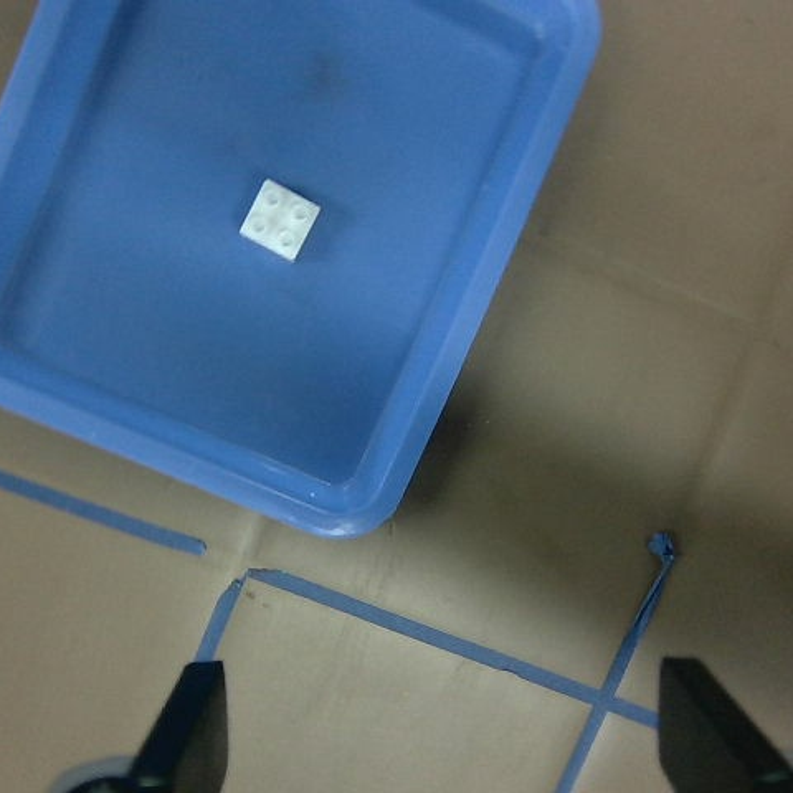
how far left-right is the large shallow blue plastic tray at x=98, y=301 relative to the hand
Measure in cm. 17.1 centimeters to the left, more or less.
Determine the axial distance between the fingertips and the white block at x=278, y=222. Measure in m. About 0.270 meters.
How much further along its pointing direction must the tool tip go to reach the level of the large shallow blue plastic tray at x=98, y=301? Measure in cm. Roughly 26.9 centimeters.
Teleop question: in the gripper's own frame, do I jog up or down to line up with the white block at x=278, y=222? It's up.
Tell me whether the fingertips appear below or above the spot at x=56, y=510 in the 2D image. In the 2D image, the fingertips are below the spot at x=56, y=510.
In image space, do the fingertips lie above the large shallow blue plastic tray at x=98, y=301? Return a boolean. False.
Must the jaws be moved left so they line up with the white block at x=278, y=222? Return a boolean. True
